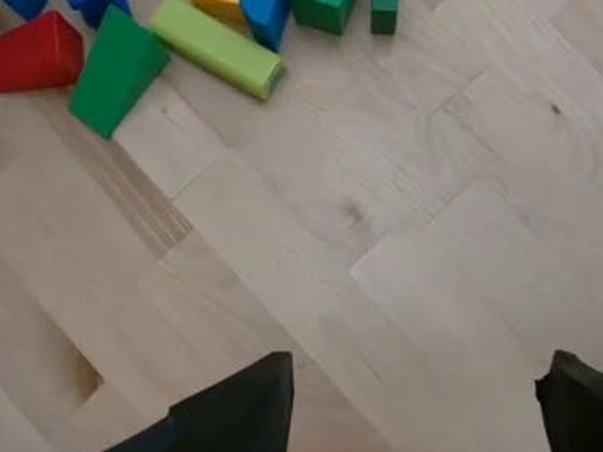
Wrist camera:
**Is the red block seen at (32, 58) left or right of the gripper, and by how much? No need to be exact. Say it as you would aloud.**
Left by twenty centimetres

**how do i move the hand so it points straight at the long blue block seen at (270, 20), left/right and up/down
No need to be exact. Say it as you would aloud.**
Left by seven centimetres and up by nine centimetres

**In the wrist camera image, what side-to-side and up-down translation aligns the tool tip with the long green block seen at (196, 36)? No need to be exact. Say it as you would aloud.**
Left by eleven centimetres and up by eight centimetres

